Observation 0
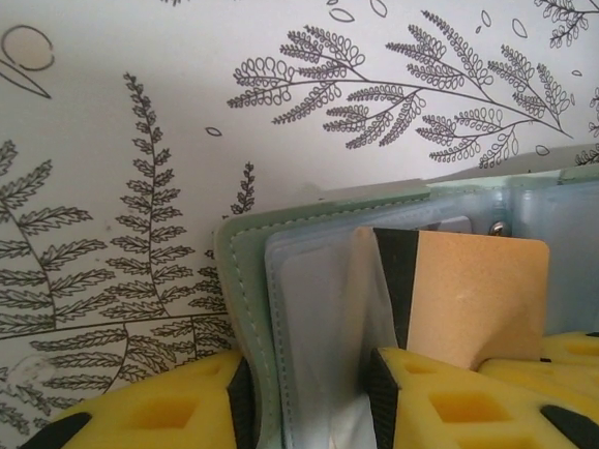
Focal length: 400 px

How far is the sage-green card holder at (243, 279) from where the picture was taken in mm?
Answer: 87 mm.
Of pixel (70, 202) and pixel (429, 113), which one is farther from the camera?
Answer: Pixel (429, 113).
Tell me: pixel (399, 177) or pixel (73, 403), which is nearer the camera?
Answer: Pixel (73, 403).
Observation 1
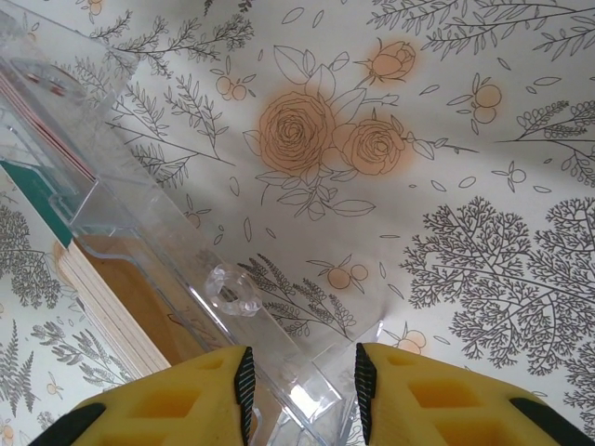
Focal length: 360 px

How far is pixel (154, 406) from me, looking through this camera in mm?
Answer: 69 mm.
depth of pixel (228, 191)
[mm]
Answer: 200 mm.
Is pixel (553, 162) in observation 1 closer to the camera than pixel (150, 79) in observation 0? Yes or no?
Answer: No.
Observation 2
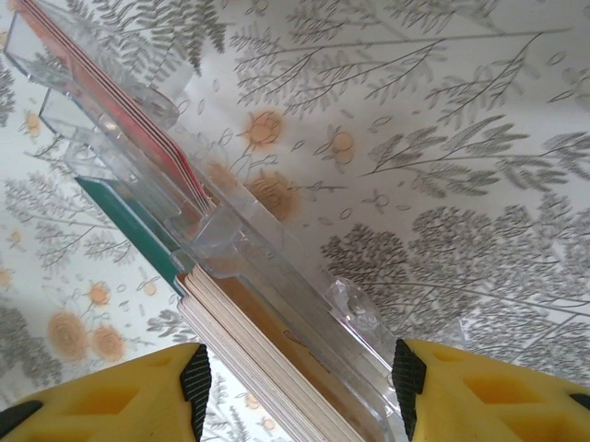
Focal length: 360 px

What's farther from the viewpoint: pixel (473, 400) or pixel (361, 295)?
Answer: Pixel (361, 295).
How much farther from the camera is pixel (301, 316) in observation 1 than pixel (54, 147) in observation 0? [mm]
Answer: 121 mm.
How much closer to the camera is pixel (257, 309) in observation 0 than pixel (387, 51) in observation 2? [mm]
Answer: 85 mm.
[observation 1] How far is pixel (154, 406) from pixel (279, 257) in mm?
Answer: 128 mm.
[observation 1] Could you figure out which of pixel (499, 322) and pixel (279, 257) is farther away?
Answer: Pixel (279, 257).
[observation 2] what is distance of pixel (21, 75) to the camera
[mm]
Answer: 255 mm.
